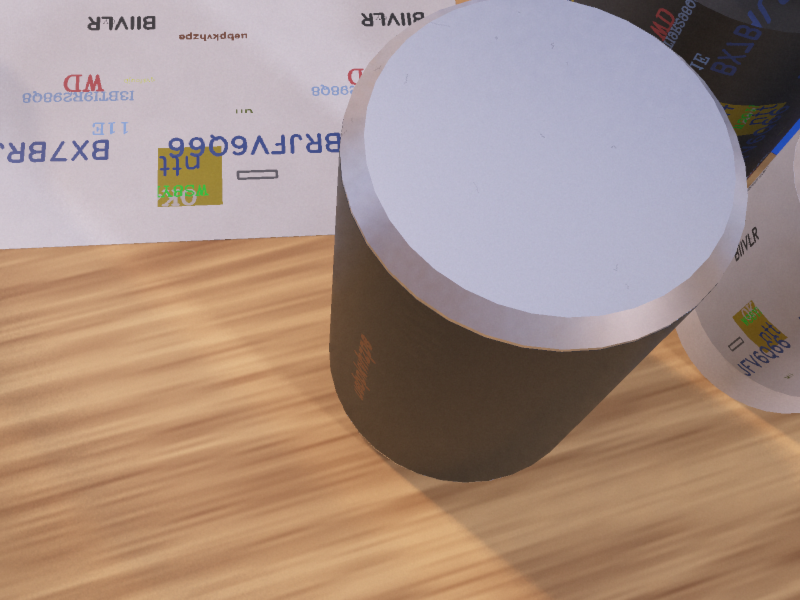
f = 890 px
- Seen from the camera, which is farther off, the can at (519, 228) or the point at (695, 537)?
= point at (695, 537)
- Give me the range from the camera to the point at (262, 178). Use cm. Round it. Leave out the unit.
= 27
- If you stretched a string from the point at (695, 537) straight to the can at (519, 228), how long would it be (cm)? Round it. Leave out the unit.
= 13
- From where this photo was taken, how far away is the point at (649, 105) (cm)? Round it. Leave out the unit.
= 16
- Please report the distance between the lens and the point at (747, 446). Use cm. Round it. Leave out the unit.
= 25
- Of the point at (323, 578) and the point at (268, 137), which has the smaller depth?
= point at (323, 578)
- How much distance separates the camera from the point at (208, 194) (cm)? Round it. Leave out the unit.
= 27
